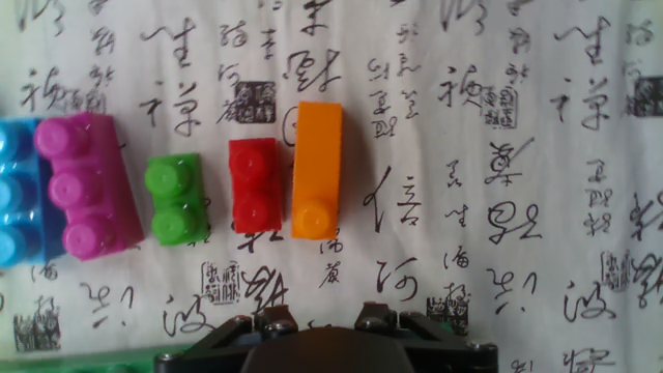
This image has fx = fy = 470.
Q: If I push the blue brick seen at (33,222) from its right side, will it move toward the centre or away from the centre of the photo?
1. toward the centre
2. away from the centre
A: 2
Q: If this photo were flipped top to bottom, would the blue brick seen at (33,222) appear to the right or left of the green block seen at (173,175)?
1. right
2. left
A: 2
Q: Pulling a string tight with the orange brick seen at (316,176) as the anchor and the pink block seen at (77,144) as the far end, which way does it stretch in the image, left or right?
1. right
2. left
A: 2
